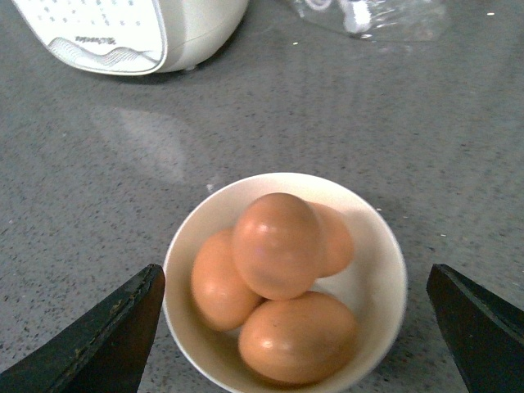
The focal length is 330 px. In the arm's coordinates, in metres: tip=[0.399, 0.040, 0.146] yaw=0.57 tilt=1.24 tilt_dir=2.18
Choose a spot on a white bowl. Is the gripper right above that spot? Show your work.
White bowl: pixel (392, 266)
Spot straight below the gripper: (293, 333)
Offset right in the image ~ 0.049 m
Offset up in the image ~ 0.030 m
Image right, in the arm's axes = (cos(yaw), sin(yaw)) = (cos(0.57), sin(0.57)) = (0.842, 0.540)
Image up, in the arm's axes = (-sin(yaw), cos(yaw)) = (-0.540, 0.842)
Move = offset right * image right + offset up * image up = 0.049 * (0.842, 0.540) + 0.030 * (-0.540, 0.842) = (0.025, 0.052) m
Goal = tip + move = (0.399, 0.040) + (0.025, 0.052) = (0.424, 0.092) m
Distance to move = sqrt(0.025**2 + 0.052**2) = 0.058 m
Lined up (within 0.02 m)? 0.058 >= 0.02, so no
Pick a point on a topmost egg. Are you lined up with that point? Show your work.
Topmost egg: pixel (277, 245)
Spot straight below the gripper: (293, 333)
Offset right in the image ~ -0.004 m
Offset up in the image ~ 0.023 m
Image right, in the arm's axes = (cos(yaw), sin(yaw)) = (cos(0.57), sin(0.57)) = (0.842, 0.540)
Image up, in the arm's axes = (-sin(yaw), cos(yaw)) = (-0.540, 0.842)
Move = offset right * image right + offset up * image up = -0.004 * (0.842, 0.540) + 0.023 * (-0.540, 0.842) = (-0.016, 0.017) m
Goal = tip + move = (0.399, 0.040) + (-0.016, 0.017) = (0.383, 0.057) m
Distance to move = sqrt((-0.016)**2 + 0.017**2) = 0.023 m
Lined up (within 0.02 m)? 0.023 >= 0.02, so no
